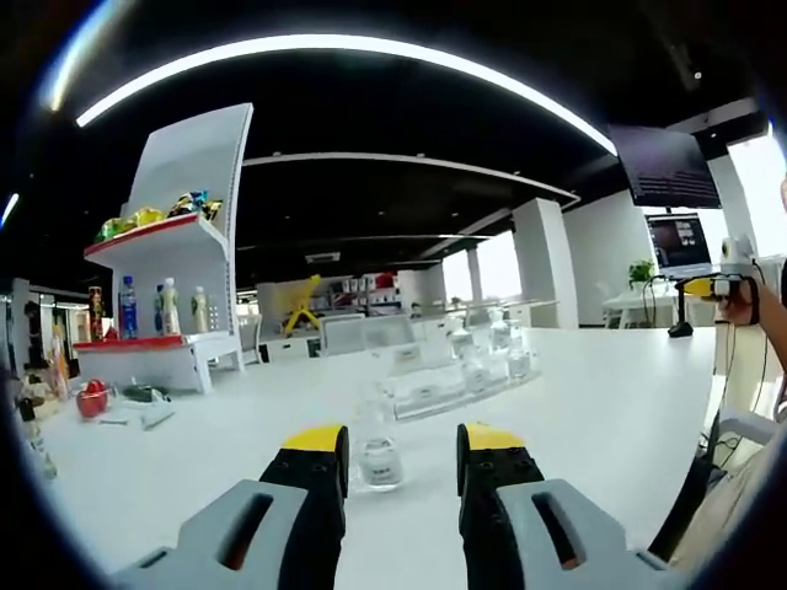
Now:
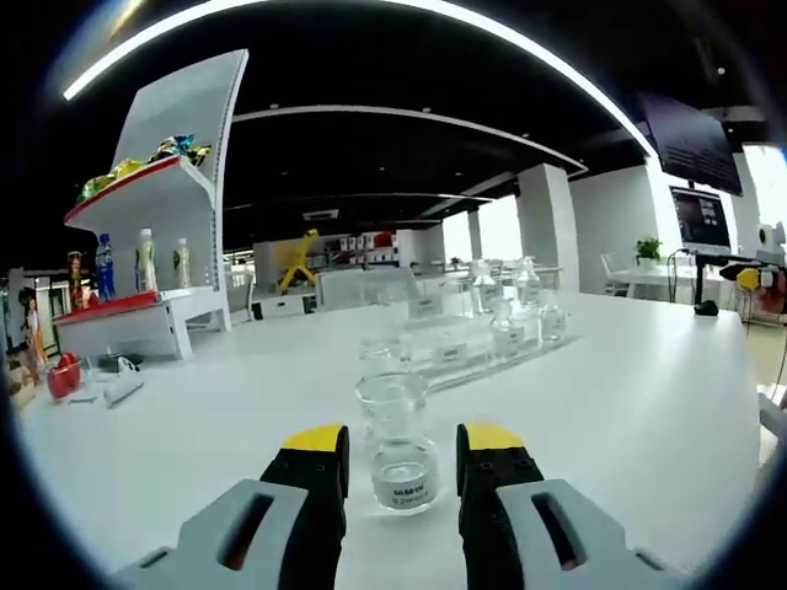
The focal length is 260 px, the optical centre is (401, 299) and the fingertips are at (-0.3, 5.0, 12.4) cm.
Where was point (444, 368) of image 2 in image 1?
[422, 402]
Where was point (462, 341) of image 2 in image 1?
[435, 382]
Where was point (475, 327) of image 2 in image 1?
[447, 371]
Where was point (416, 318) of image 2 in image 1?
[400, 365]
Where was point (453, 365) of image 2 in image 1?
[429, 400]
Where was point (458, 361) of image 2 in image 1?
[433, 398]
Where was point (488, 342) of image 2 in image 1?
[457, 383]
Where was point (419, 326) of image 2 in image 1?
[403, 371]
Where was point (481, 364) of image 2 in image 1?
[452, 399]
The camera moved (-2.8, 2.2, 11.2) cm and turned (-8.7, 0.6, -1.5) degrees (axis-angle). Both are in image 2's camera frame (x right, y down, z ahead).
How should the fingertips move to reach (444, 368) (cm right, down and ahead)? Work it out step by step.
Match in image 1: (422, 402)
Lens distortion: small
Corrected for the turn = (422, 402) rotated by (8.7, -0.6, 1.5) degrees = (416, 359)
Disparity in x = 416 - 444 = -28 px
Pixels from centre = 416 - 401 = 15 px
Depth = (focal length * move right - pixels from centre * move ahead) / disparity = (260 * (-2.8) - 15 * 11.2) / (-28) = (-728 - 168) / (-28) = -896 / (-28) = 32.0 cm
Right of the camera ≈ 5.5 cm
Down from the camera ≈ 8.7 cm
Offset = (right, down, depth) - fingertips = (5.5, 8.7, 32.0) - (-0.3, 5.0, 12.4) = (5.8, 3.7, 19.6) cm
Between the fingers? no
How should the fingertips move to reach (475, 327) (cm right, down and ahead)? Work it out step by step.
Match in image 1: (447, 371)
Lens distortion: small
Corrected for the turn = (447, 371) rotated by (8.7, -0.6, 1.5) degrees = (442, 331)
Disparity in x = 442 - 475 = -33 px
Pixels from centre = 442 - 401 = 41 px
Depth = (focal length * move right - pixels from centre * move ahead) / disparity = (260 * (-2.8) - 41 * 11.2) / (-33) = (-728 - 459.2) / (-33) = -1187.2 / (-33) = 36.0 cm
Right of the camera ≈ 10.6 cm
Down from the camera ≈ 4.0 cm
Offset = (right, down, depth) - fingertips = (10.6, 4.0, 36.0) - (-0.3, 5.0, 12.4) = (10.9, -1.0, 23.6) cm
Between the fingers? no
